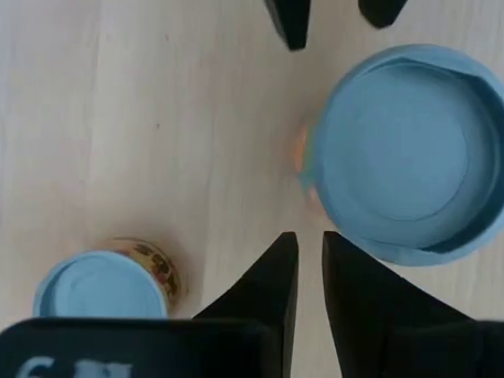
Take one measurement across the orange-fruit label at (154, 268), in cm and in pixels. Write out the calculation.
Real size ≈ 4.2 cm
Endpoints: (127, 239), (180, 295)
Size in the image = √((180 − 127)² + (295 − 239)²) = 77 px
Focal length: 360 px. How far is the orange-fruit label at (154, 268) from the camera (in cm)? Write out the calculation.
Distance = focal length × real size ÷ size in the image = 360 × 4.2 ÷ 77 = 19.6 cm
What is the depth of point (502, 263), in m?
0.17
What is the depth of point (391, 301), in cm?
6.4
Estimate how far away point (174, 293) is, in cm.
19.1
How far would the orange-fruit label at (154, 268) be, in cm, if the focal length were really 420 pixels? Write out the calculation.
Distance = focal length × real size ÷ size in the image = 420 × 4.2 ÷ 77 = 22.9 cm
